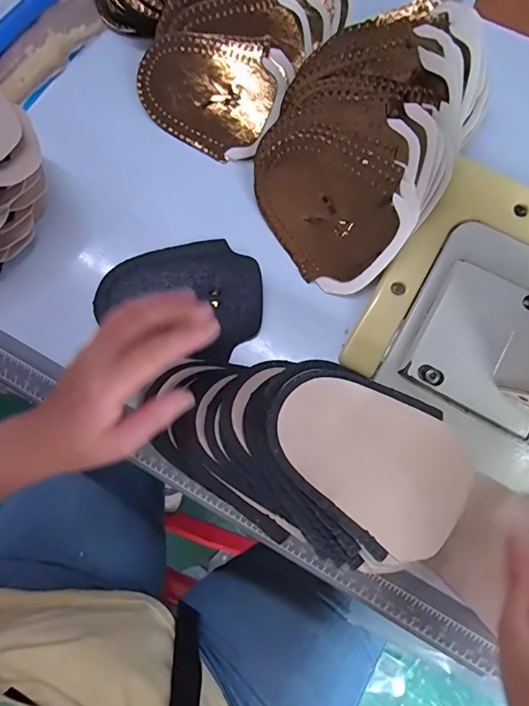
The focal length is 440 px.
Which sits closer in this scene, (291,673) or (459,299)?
(459,299)

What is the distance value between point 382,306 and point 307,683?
1.121ft

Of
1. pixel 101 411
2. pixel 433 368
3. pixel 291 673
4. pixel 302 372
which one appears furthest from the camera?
pixel 291 673

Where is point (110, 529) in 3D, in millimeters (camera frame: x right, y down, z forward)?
(-160, 185, 461)

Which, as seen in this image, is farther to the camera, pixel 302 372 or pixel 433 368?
pixel 433 368

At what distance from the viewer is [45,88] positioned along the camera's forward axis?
1.347 feet

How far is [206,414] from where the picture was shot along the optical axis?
1.026 ft

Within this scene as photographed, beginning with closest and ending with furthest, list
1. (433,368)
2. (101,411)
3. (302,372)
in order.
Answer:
(101,411) → (302,372) → (433,368)

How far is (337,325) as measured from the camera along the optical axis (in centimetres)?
35.3

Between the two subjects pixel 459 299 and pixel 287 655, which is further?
pixel 287 655

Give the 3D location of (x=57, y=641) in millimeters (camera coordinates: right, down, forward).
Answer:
(-158, 221, 337)

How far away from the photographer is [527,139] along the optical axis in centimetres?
43.5

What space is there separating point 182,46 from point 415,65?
200mm

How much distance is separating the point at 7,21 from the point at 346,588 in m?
0.571

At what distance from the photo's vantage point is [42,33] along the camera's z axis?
42.0 cm

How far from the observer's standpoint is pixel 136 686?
12.70 inches

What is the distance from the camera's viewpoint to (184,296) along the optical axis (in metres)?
0.302

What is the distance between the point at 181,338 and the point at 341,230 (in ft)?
0.528

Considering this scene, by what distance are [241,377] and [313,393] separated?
0.054 meters

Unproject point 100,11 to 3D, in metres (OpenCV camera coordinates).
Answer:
(-0.162, -0.336, 0.434)

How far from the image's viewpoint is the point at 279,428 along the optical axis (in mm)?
278

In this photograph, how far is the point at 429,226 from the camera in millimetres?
349

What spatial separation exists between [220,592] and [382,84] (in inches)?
20.24
